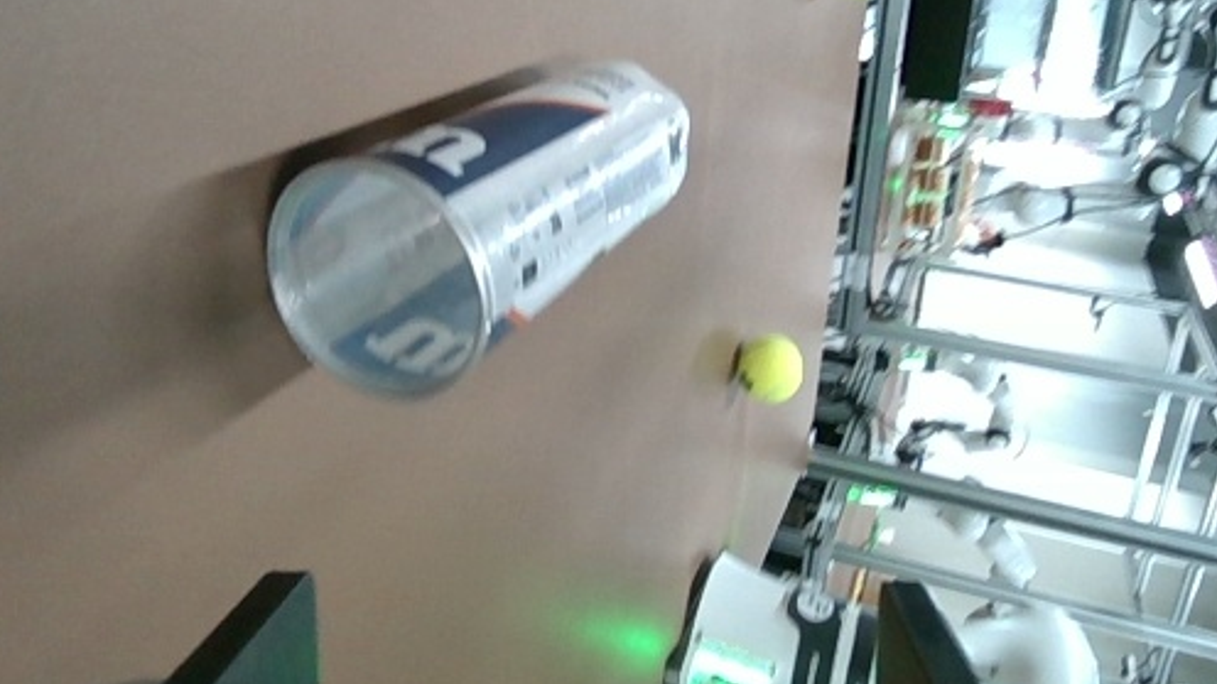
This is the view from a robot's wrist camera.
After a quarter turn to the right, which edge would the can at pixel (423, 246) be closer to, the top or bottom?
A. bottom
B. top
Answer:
B.
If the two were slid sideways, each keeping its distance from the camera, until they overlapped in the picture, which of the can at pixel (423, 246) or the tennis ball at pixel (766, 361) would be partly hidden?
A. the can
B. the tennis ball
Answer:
B.
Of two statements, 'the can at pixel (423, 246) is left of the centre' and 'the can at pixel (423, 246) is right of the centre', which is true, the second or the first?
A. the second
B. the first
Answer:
B.
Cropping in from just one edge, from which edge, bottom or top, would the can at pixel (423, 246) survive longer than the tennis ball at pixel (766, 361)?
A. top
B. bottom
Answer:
B.
